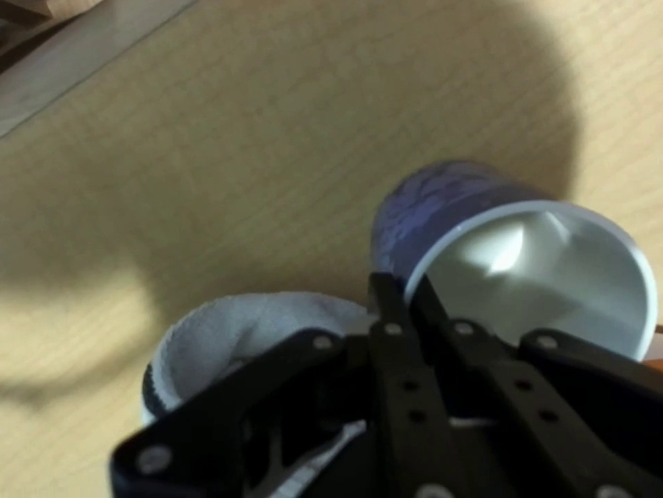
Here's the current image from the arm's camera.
[request] Which one is farther, camera-wise: the blue cup seen at (508, 270) or pixel (421, 411)?
[reply] The blue cup seen at (508, 270) is farther.
[request] How much distance separates the camera from pixel (226, 247) in mm?
[reply] 243 millimetres.
[request] With pixel (273, 384) as zero, what's the depth of pixel (360, 58) in mm?
[reply] Close to 114 millimetres.
[request] What's the depth of pixel (387, 191) in this frame in mm?
[reply] Approximately 236 millimetres.
[request] camera to pixel (87, 68) distance pls
Give it in mm.
[reply] 217 millimetres from the camera.
